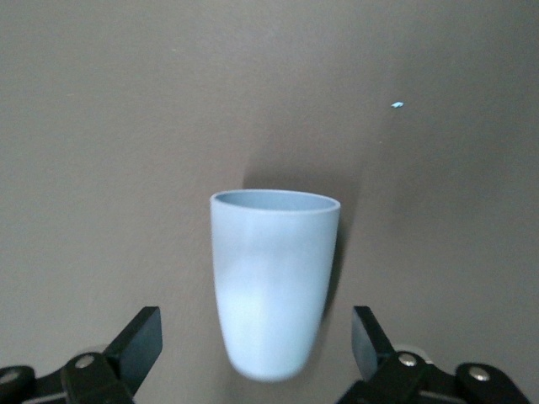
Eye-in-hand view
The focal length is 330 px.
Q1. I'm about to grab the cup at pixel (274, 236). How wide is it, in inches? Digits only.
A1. 3.0

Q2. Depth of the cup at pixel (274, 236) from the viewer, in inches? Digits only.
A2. 7.2

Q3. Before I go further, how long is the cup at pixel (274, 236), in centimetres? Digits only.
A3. 12.9

